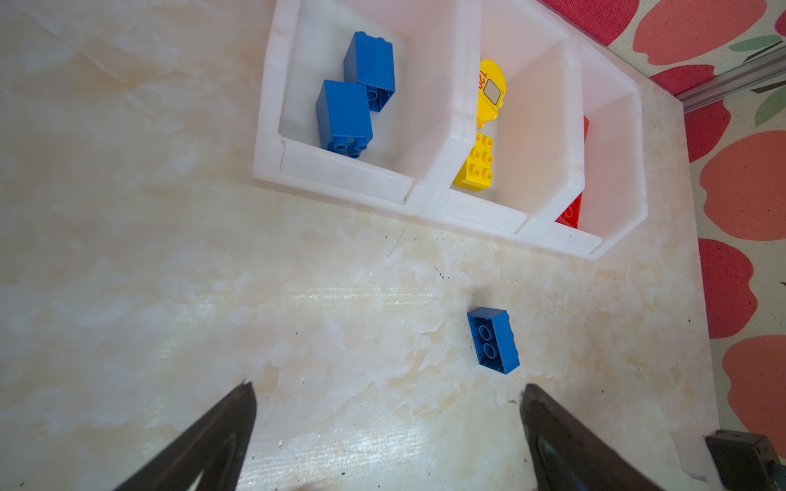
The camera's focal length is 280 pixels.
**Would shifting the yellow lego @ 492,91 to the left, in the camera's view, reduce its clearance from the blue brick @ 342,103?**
yes

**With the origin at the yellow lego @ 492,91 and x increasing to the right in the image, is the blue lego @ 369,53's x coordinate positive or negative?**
negative

